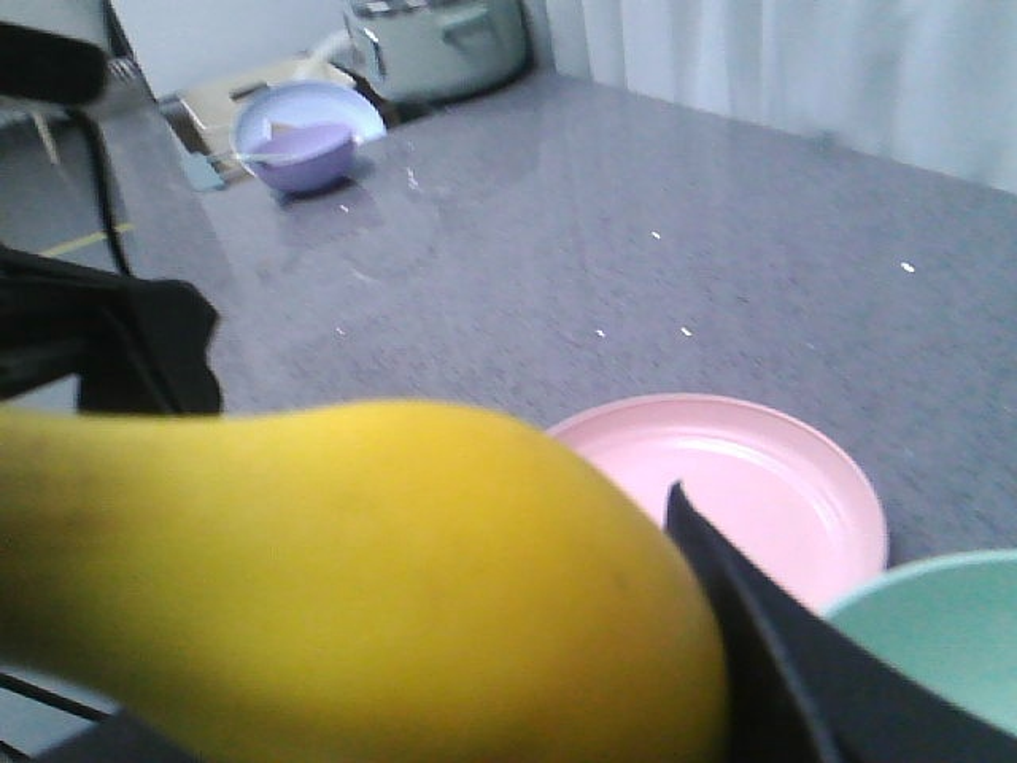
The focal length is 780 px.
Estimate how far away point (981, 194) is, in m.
0.633
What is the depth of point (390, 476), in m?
0.066
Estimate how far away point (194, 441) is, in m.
0.067
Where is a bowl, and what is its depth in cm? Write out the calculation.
Position in the image: (309, 159)
Edge pixels: (248, 167), (353, 152)
Span in pixels = √((353 − 248)² + (167 − 152)²) = 106 px
Physical span ≈ 12.4 cm
Distance from the camera = focal length × physical span / span in pixels = 780 × 12.4 / 106 = 91.2 cm
